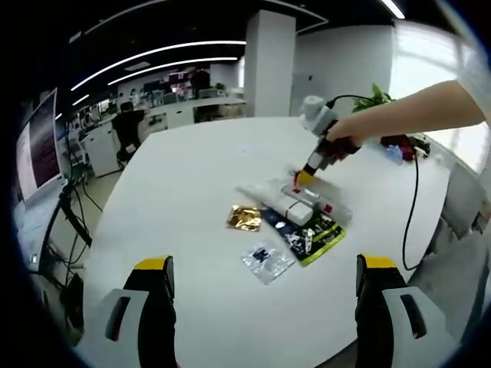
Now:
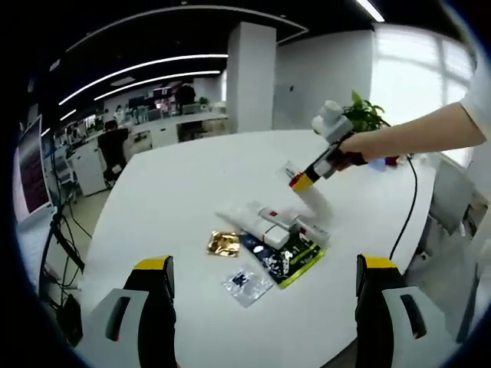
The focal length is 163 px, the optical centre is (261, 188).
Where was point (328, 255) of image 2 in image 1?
[348, 238]
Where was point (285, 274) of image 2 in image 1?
[308, 251]
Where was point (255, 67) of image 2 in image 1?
[274, 55]
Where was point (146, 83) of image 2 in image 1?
[162, 68]
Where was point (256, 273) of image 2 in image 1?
[278, 249]
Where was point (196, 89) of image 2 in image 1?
[213, 74]
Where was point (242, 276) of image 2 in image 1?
[263, 251]
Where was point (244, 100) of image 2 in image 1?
[262, 87]
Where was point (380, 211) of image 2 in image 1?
[397, 201]
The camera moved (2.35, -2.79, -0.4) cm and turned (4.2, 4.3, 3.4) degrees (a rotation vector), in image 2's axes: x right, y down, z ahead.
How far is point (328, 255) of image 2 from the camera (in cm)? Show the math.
Match in image 1: (348, 238)
Lens distortion: too large to triangulate
Estimated depth ≈ 28.6 cm
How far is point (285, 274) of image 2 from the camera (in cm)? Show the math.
Match in image 1: (308, 251)
Lens distortion: too large to triangulate
Estimated depth ≈ 25.1 cm
